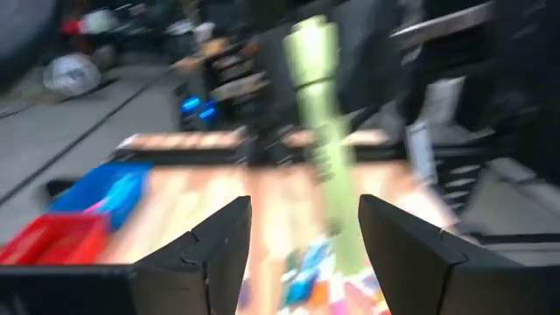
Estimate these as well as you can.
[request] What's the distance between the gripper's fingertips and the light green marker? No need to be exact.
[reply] 5 cm.
